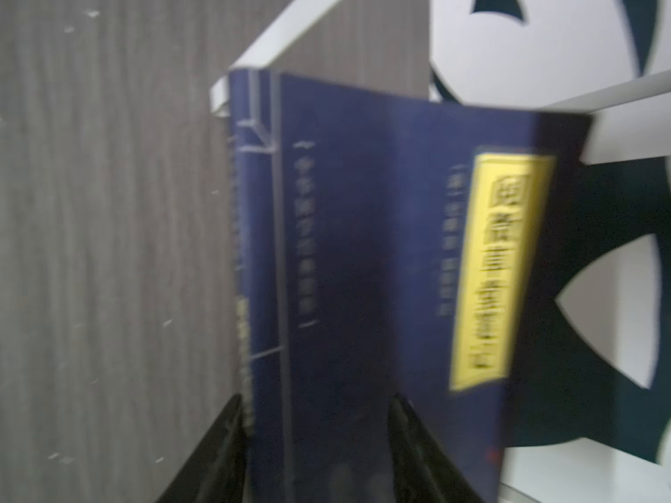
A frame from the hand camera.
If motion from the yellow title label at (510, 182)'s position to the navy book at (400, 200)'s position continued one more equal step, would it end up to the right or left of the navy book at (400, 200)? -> left
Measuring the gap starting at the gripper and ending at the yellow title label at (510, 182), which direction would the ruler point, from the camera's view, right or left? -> right
